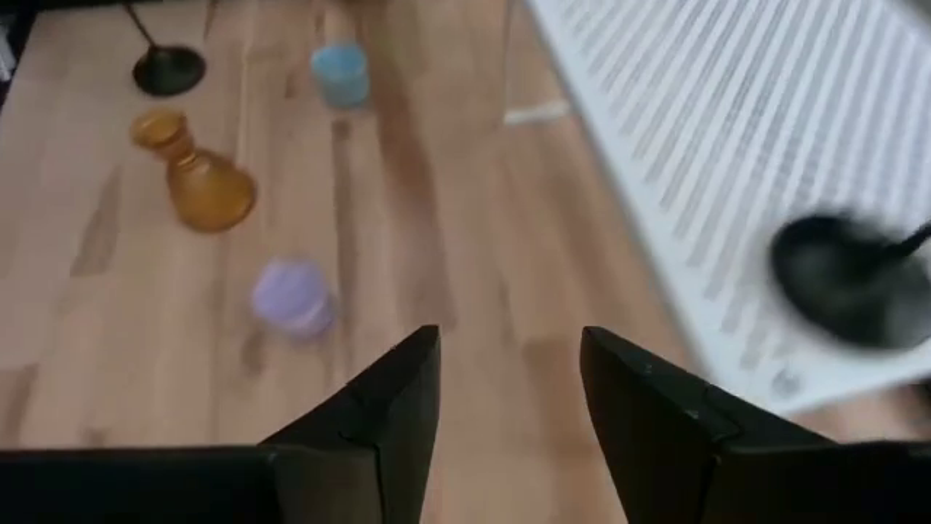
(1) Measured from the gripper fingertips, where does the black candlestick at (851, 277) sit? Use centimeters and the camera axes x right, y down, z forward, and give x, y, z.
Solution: 14.5, -1.3, 8.3
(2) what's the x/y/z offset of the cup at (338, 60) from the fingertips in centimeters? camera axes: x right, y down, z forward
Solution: -14.0, -21.1, 33.3
